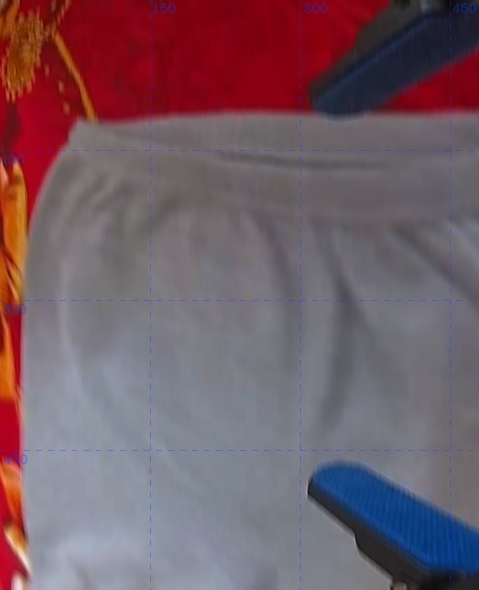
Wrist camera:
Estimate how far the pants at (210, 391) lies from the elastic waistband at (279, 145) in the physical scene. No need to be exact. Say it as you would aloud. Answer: twelve centimetres
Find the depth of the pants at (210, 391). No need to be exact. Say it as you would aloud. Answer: twenty centimetres
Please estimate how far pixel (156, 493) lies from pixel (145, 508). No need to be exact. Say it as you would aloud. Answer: two centimetres
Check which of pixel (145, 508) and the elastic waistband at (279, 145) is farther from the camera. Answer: pixel (145, 508)
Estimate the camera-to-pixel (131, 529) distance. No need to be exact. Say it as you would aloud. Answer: twenty-three centimetres
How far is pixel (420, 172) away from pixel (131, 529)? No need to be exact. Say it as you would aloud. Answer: twenty-five centimetres
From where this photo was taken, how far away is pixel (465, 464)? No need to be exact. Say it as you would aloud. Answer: fourteen centimetres
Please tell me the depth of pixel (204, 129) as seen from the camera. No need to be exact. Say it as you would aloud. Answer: nineteen centimetres
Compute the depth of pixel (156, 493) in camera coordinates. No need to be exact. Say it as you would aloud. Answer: twenty-two centimetres
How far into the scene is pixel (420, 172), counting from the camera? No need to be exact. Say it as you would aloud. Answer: fifteen centimetres
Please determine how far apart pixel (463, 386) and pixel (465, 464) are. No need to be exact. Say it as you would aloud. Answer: three centimetres
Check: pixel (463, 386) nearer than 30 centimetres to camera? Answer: yes
